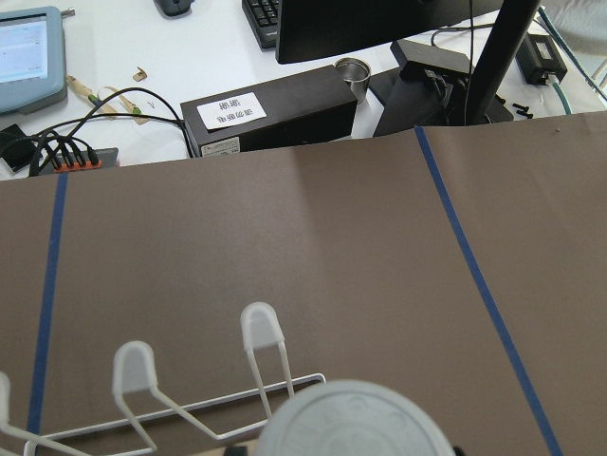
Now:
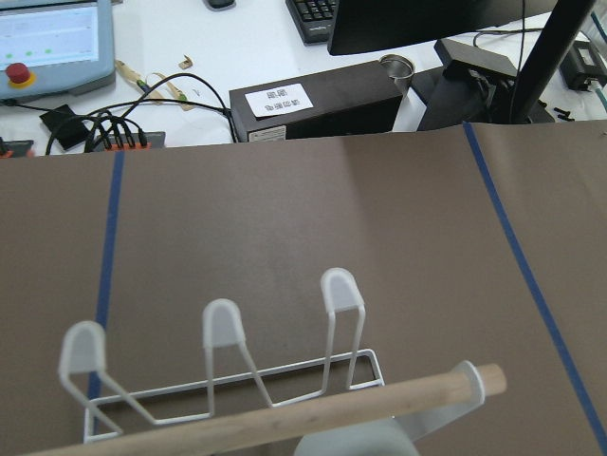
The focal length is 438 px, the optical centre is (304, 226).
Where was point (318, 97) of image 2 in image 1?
[271, 105]
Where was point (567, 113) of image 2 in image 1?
[526, 108]
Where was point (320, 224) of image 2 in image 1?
[269, 239]
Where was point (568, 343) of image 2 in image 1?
[520, 348]
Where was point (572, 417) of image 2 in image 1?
[523, 425]
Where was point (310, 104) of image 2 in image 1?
[263, 114]
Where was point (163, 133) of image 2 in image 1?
[116, 149]
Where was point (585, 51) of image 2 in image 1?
[542, 45]
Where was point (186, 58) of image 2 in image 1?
[139, 70]
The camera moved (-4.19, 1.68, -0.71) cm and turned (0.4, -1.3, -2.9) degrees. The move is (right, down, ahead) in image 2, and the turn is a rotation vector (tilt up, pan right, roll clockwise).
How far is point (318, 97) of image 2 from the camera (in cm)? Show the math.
Same point in image 1: (271, 105)
Lens distortion: small
With the camera's turn undone = (271, 105) rotated by (-0.4, 1.3, 2.9) degrees = (287, 107)
Parallax in x = 287 − 318 = -31 px
Pixels from centre = 287 − 304 = -17 px
Depth = (focal length × move right − pixels from centre × move ahead) ÷ parallax = (438 × (-4.19) − (-17) × (-0.71)) ÷ (-31) = (-1835.22 − 12.07) ÷ (-31) = -1847.29 ÷ (-31) = 59.6 cm
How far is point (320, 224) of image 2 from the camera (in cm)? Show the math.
Same point in image 1: (269, 239)
Lens distortion: small
With the camera's turn undone = (269, 239) rotated by (-0.4, 1.3, 2.9) degrees = (278, 241)
Parallax in x = 278 − 320 = -42 px
Pixels from centre = 278 − 304 = -26 px
Depth = (focal length × move right − pixels from centre × move ahead) ÷ parallax = (438 × (-4.19) − (-26) × (-0.71)) ÷ (-42) = (-1835.22 − 18.46) ÷ (-42) = -1853.68 ÷ (-42) = 44.1 cm
